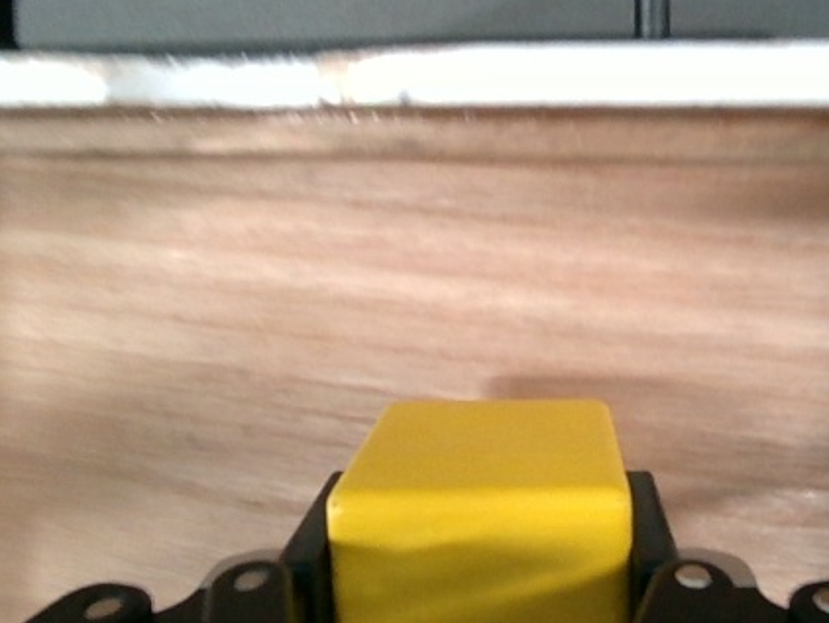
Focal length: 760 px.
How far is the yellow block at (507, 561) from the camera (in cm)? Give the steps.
Physical span ≈ 4.7 cm
Opposite edges: (332, 561), (625, 561)
Span in pixels = 625 - 332 = 293 px
Depth = focal length × physical span / span in pixels = 760 × 4.7 / 293 = 12.2 cm
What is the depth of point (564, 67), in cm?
11.6
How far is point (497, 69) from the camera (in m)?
0.118
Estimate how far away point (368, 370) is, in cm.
19.7
